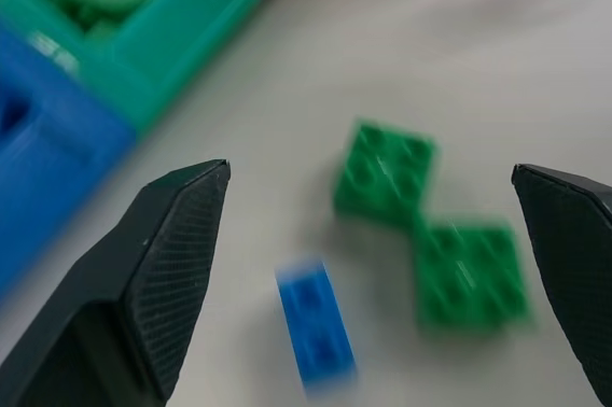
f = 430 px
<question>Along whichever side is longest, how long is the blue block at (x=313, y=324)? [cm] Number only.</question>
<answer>3.6</answer>
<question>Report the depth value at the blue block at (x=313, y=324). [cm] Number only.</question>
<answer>12.7</answer>
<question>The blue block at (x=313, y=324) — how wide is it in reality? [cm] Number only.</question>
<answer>1.6</answer>
